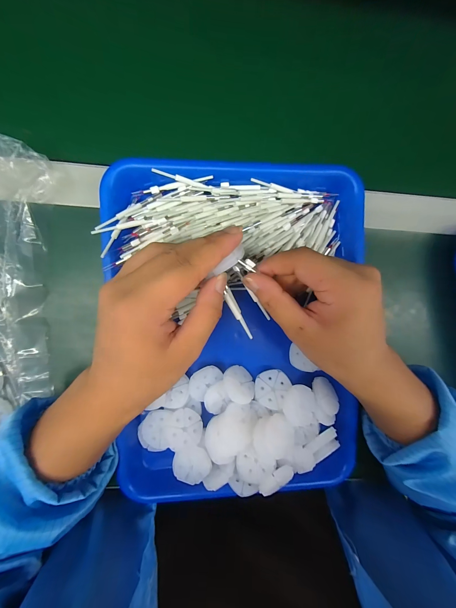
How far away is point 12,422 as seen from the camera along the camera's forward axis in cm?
19.3

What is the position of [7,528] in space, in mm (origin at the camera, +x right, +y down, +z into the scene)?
(-150, 153, 170)

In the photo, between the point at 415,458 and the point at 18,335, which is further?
the point at 18,335

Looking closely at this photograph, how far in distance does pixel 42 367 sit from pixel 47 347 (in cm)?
2.0

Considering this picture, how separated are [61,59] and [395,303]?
779 millimetres

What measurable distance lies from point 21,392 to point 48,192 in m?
0.198

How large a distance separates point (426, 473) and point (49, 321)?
38.8 cm

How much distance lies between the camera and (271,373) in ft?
0.866

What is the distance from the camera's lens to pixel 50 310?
0.256 m

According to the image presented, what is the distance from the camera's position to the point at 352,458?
0.877 ft

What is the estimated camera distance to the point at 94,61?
55.5cm

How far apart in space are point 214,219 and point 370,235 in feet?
0.613

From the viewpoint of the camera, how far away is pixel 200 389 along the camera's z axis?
0.253m

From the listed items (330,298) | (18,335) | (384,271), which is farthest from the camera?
(384,271)

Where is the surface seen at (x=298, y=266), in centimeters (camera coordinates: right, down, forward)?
(5.1, -2.7, 18.0)

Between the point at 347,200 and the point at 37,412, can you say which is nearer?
the point at 37,412

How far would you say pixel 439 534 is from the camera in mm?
233

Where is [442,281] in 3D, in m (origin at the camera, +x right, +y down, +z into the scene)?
(0.258, -0.027, 0.300)

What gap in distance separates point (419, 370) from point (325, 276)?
0.176 metres

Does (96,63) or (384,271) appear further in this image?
(96,63)

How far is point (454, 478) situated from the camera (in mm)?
216

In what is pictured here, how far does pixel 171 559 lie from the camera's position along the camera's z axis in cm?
24.3

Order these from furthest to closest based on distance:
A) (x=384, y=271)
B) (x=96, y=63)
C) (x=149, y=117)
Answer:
(x=149, y=117)
(x=96, y=63)
(x=384, y=271)
